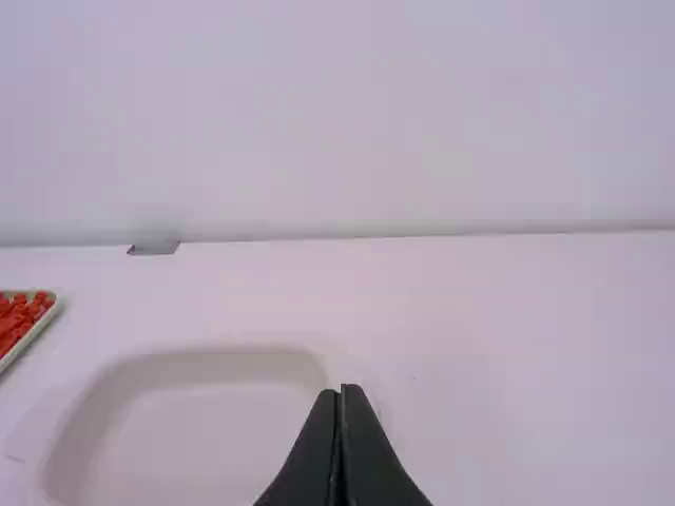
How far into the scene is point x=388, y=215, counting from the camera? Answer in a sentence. The estimated depth of point x=388, y=215 from the camera is 59.1 centimeters.
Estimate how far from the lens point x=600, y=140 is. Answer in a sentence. From where the picture was taken, point x=600, y=140 is about 54.6 centimeters away.
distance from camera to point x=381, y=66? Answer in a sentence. From where the picture was taken, point x=381, y=66 is about 49.2 centimeters away.
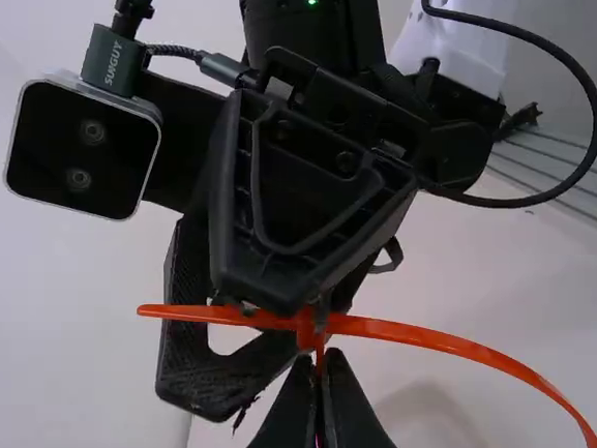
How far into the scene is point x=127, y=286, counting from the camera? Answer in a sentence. The estimated depth of point x=127, y=286 from the camera is 72.6 centimeters.
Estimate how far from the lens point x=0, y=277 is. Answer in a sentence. From where the picture was taken, point x=0, y=277 is about 51.4 centimeters away.
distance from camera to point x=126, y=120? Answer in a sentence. From where the picture was taken, point x=126, y=120 is about 14.3 centimeters away.
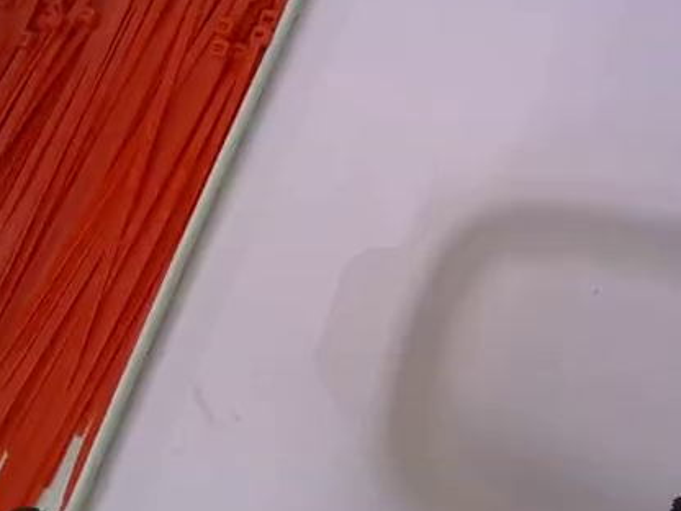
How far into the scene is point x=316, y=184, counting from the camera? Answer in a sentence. The estimated depth of point x=316, y=184 from the camera is 30.1 centimeters.
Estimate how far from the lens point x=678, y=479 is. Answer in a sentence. From where the picture was taken, point x=678, y=479 is about 23.1 centimeters away.
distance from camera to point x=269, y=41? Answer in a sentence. From where the picture was taken, point x=269, y=41 is about 31.3 centimeters away.
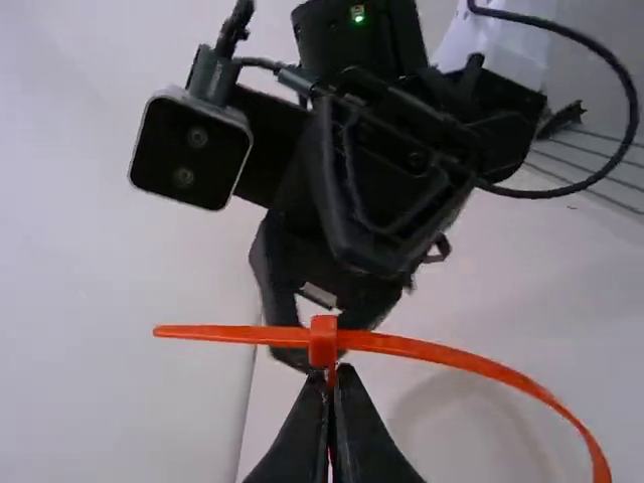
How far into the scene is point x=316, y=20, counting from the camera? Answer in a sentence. The estimated depth of point x=316, y=20 from the camera is 21.0 centimeters.
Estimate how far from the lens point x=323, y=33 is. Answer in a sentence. From where the picture was taken, point x=323, y=33 is about 21.1 centimeters away.
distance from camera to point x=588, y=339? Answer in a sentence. From where the picture was taken, point x=588, y=339 is about 44.1 centimeters away.
